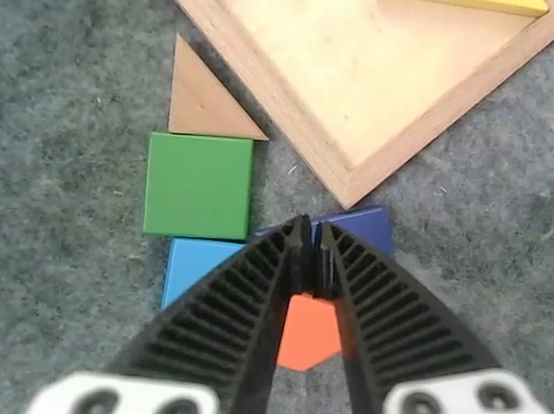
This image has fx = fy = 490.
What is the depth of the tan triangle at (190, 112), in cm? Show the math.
Actual size ≈ 2.6 cm
Edges: (169, 131), (224, 85)
Apparent size = √((224 − 169)² + (131 − 85)²) = 72 px
Distance = focal length × actual size ÷ apparent size = 490 × 2.6 ÷ 72 = 17.7 cm
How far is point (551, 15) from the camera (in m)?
0.205
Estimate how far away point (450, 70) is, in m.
0.202
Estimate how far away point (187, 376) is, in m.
0.080
